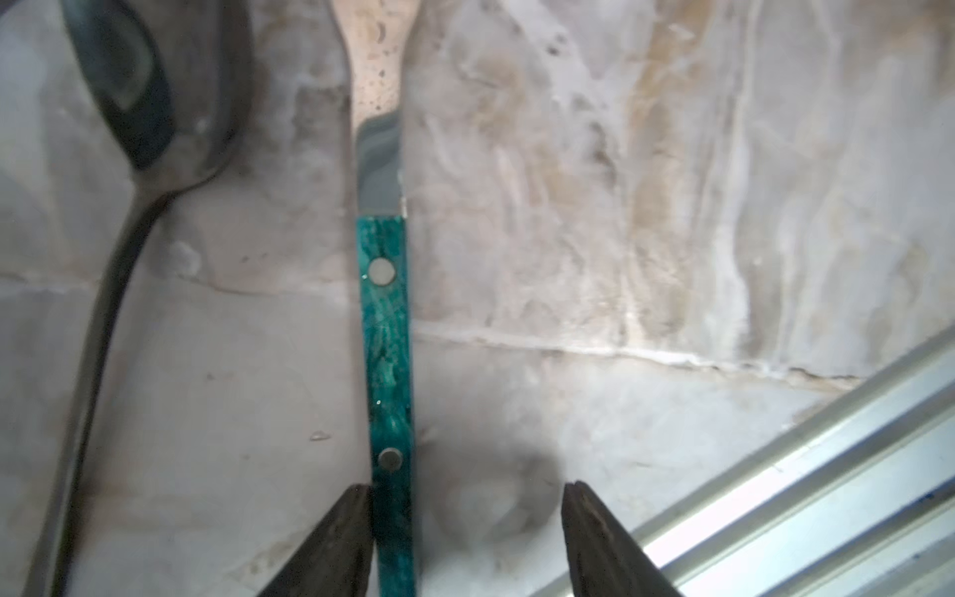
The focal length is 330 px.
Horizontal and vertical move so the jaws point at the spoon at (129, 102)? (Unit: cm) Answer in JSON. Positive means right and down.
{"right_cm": -7.2, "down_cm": -9.3}
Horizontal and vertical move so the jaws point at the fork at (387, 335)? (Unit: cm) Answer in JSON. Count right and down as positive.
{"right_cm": -2.1, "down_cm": -4.5}
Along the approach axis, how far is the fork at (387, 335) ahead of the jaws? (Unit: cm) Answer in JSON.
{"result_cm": 1.0}
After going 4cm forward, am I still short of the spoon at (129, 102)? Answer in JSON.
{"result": false}
